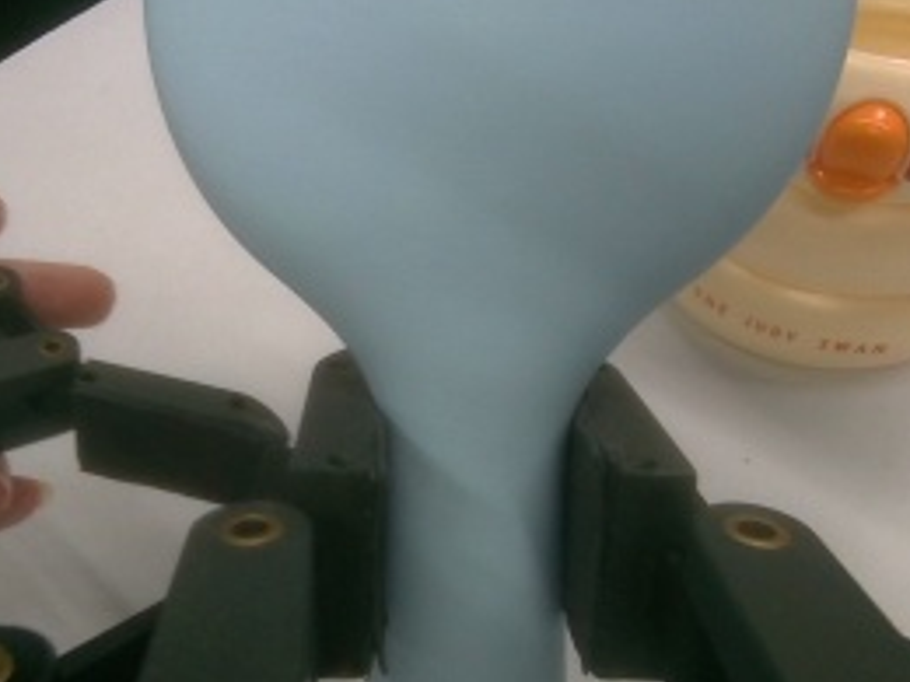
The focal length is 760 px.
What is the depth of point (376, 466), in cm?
7.7
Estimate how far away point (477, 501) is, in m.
0.084
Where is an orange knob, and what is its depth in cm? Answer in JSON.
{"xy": [859, 155], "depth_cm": 16.0}
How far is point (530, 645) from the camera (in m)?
0.087
